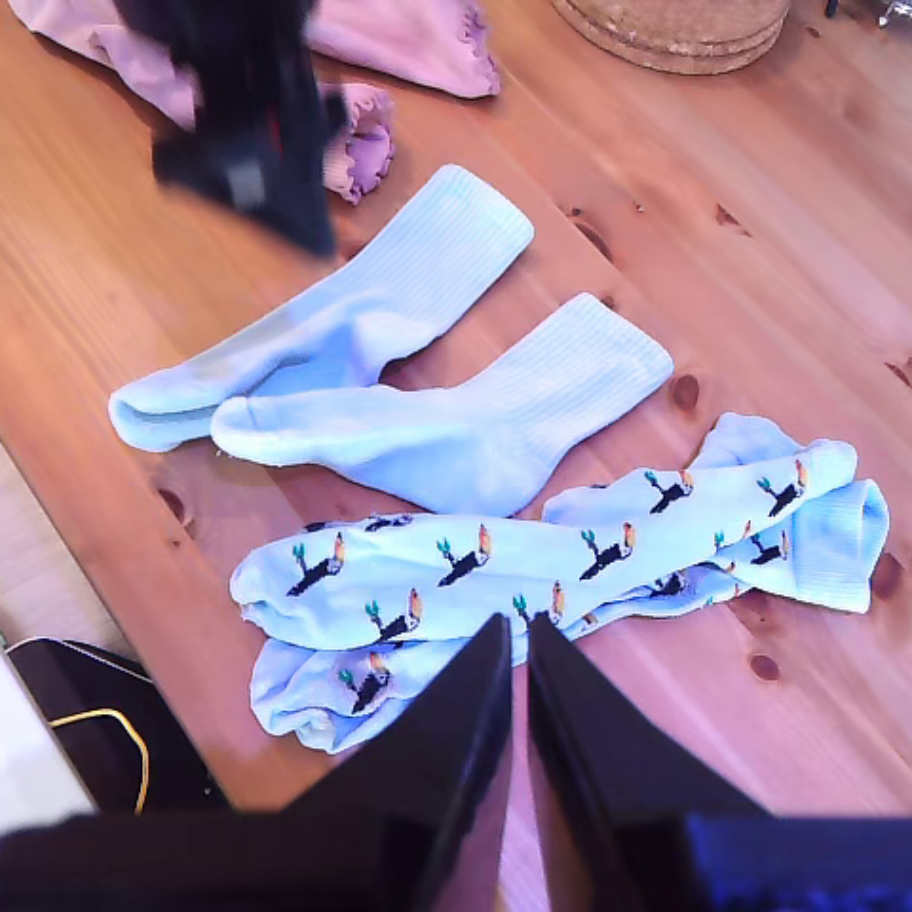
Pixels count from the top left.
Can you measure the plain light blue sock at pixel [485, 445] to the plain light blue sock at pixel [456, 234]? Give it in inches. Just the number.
5.3
